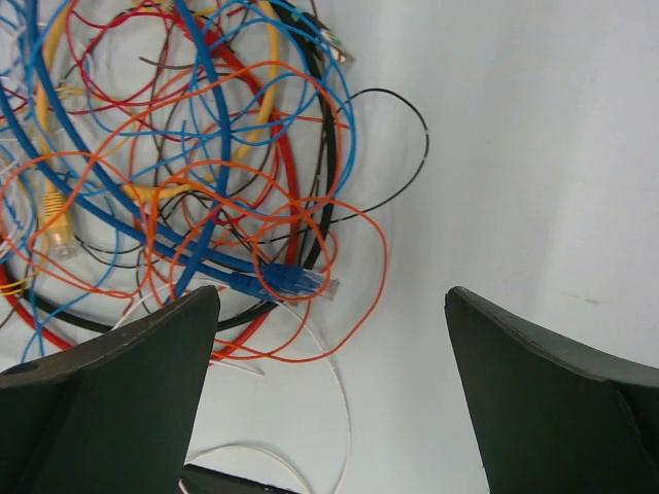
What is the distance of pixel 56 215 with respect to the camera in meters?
0.253

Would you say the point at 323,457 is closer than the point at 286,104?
No

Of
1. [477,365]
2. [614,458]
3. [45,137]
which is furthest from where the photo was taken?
[45,137]

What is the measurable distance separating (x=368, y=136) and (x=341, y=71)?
4.0cm

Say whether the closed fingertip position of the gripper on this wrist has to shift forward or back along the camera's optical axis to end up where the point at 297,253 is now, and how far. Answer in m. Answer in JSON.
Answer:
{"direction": "forward", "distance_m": 0.096}

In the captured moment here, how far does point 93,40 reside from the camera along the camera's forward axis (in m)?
0.253

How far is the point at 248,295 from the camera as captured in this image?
0.836 feet

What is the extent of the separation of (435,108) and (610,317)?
0.515ft

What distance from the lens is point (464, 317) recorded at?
0.129 meters

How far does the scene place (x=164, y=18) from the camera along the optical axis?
0.241 m

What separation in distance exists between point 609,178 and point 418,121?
11.1 centimetres

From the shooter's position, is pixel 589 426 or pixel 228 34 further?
pixel 228 34

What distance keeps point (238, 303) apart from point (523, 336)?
195 mm

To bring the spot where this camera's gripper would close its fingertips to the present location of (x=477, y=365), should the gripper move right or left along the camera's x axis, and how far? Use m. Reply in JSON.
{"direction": "right", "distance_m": 0.043}

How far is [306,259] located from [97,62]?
7.28 inches

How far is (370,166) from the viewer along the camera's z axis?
0.240 m

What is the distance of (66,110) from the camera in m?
0.261

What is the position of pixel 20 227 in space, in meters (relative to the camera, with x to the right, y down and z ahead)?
(-0.214, -0.015, 0.271)

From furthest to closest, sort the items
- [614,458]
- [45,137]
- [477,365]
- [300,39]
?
[45,137]
[300,39]
[477,365]
[614,458]

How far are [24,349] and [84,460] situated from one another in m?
0.277

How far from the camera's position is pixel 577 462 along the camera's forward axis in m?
0.070

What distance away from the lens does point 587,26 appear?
218mm

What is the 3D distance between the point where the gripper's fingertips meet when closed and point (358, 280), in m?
0.099

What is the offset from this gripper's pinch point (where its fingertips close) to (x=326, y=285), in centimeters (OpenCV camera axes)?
(-0.3, 0.2, 6.2)

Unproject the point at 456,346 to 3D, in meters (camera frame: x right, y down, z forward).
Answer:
(0.042, 0.033, 0.139)

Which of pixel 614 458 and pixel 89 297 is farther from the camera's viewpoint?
pixel 89 297

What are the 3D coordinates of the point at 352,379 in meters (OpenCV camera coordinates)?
(0.012, 0.081, 0.253)
